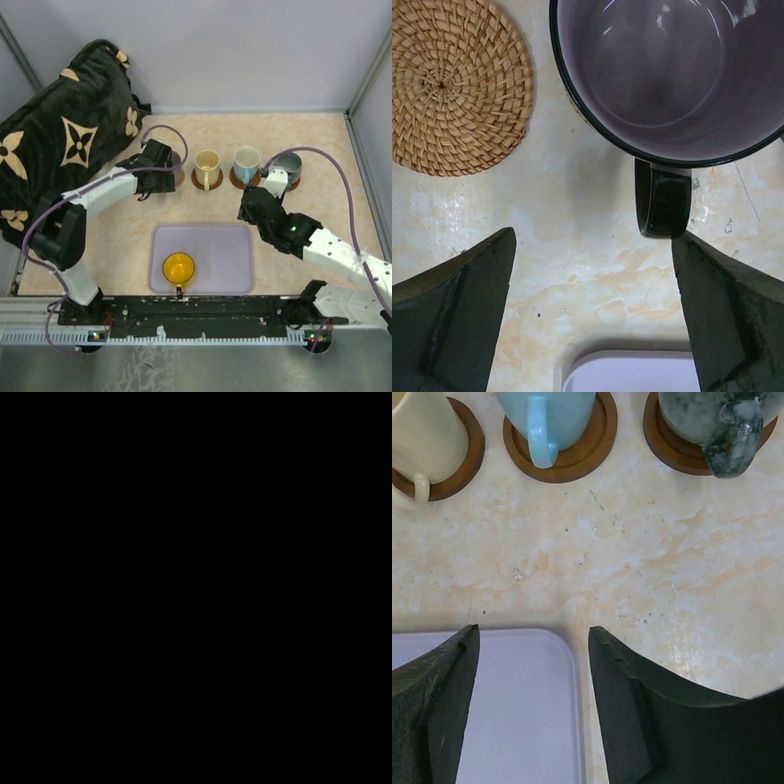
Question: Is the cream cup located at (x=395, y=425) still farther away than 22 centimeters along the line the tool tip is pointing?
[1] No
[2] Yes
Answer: [1]

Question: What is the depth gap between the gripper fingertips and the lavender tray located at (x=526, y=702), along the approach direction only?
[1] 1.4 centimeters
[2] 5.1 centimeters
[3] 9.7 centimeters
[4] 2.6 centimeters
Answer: [4]

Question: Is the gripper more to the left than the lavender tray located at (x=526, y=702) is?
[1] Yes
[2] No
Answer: [2]

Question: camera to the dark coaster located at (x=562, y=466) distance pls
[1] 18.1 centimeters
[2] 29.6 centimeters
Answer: [2]

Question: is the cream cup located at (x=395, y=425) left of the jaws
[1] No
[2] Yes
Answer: [2]

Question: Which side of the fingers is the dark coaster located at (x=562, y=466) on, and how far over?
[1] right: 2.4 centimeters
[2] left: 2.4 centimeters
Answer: [1]

